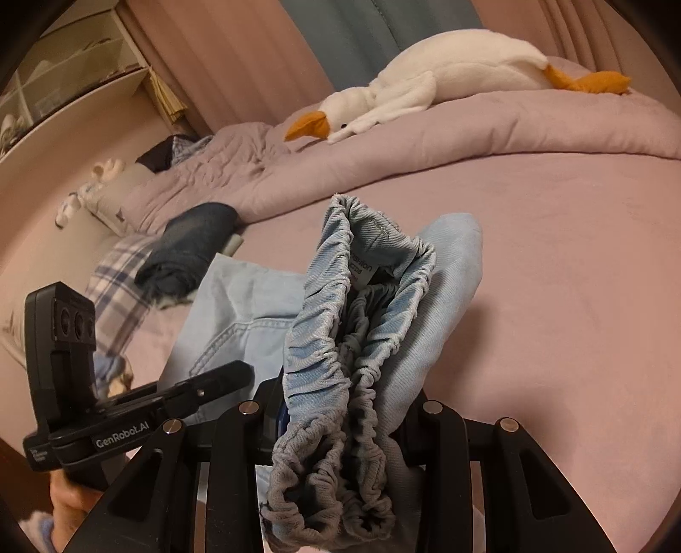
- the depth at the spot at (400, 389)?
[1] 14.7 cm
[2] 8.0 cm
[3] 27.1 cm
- 2
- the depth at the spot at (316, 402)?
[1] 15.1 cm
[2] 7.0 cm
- 2
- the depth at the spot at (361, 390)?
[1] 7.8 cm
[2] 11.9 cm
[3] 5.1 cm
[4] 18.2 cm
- 1
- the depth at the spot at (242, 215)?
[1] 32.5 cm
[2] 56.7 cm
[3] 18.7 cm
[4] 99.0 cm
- 2
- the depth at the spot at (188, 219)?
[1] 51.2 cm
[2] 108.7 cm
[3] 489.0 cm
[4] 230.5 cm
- 1
